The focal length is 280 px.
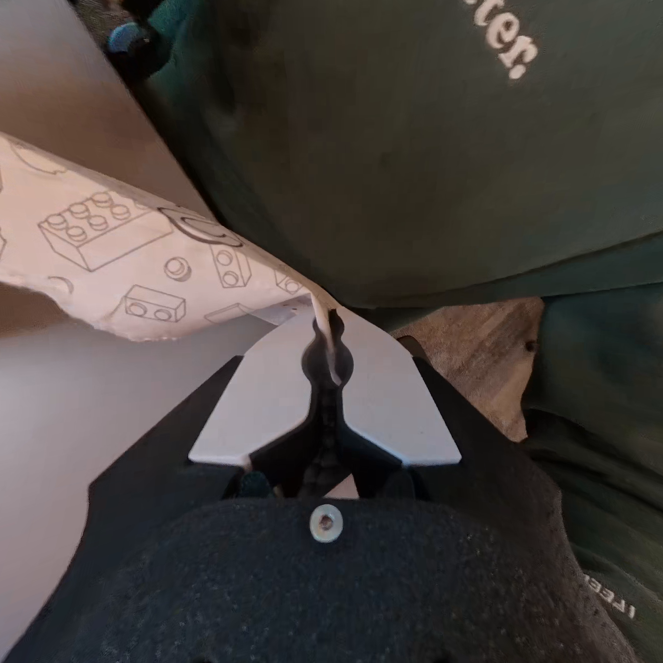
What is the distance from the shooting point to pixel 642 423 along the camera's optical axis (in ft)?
0.52

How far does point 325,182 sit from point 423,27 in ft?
0.30

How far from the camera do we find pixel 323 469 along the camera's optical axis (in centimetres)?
24.4

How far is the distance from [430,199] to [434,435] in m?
0.16

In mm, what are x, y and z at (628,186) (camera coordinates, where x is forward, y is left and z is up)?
(130, -139, 68)

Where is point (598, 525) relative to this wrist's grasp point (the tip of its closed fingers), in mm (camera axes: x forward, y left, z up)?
(14, -152, -119)

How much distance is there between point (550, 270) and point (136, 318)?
22.0 centimetres

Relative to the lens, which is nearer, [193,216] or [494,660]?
[494,660]

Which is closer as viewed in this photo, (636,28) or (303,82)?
(636,28)

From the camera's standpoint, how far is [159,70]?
230mm

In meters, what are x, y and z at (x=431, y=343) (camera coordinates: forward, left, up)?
(1.216, -0.436, -0.052)

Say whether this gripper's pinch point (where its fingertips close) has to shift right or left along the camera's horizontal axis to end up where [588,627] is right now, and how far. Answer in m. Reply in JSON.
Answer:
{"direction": "right", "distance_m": 0.039}

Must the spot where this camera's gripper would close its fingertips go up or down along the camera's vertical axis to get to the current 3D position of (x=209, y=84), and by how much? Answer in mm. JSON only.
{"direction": "up", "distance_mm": 174}

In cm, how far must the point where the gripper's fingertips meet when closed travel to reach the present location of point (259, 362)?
6.0

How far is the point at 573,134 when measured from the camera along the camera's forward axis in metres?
0.13

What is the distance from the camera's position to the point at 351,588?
0.04 m

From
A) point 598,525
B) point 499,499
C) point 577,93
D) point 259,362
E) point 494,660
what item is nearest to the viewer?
point 494,660

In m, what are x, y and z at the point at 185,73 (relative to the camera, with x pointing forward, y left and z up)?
(0.213, 0.112, 0.198)

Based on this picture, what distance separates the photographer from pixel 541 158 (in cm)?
13.9

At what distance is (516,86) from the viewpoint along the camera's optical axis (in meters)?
0.13

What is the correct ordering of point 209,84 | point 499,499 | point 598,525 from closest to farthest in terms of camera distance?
point 499,499 < point 598,525 < point 209,84

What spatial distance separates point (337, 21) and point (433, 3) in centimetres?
5.2

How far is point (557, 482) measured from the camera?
0.18m

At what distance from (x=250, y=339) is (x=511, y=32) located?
9.32 inches

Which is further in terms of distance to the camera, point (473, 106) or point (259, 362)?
point (473, 106)

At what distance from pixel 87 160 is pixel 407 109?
0.738 feet

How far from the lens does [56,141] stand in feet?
0.64
